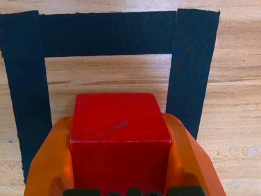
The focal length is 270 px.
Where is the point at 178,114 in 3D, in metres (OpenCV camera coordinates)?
(0.025, 0.009, 0.152)

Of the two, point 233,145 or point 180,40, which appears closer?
point 180,40

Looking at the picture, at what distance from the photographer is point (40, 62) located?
0.131 m

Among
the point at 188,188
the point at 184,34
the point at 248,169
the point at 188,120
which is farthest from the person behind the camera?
the point at 248,169

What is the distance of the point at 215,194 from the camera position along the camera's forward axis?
0.093 m

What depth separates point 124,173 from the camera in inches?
4.46

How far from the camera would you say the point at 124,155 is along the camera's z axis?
0.109m

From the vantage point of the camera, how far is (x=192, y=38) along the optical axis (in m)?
0.135

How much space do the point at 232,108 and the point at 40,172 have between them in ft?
0.352

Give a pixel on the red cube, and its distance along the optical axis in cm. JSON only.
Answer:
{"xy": [118, 136], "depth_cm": 10.7}

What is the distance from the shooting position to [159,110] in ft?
0.408

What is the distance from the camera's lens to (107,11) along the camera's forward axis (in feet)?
0.410

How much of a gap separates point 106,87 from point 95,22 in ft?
0.108

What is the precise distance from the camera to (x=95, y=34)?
0.129 m

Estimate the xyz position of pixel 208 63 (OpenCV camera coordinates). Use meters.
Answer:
(0.038, -0.017, 0.142)

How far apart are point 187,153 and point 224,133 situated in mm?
62

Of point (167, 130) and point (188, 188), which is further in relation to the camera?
point (167, 130)

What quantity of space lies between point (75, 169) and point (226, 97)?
89 millimetres
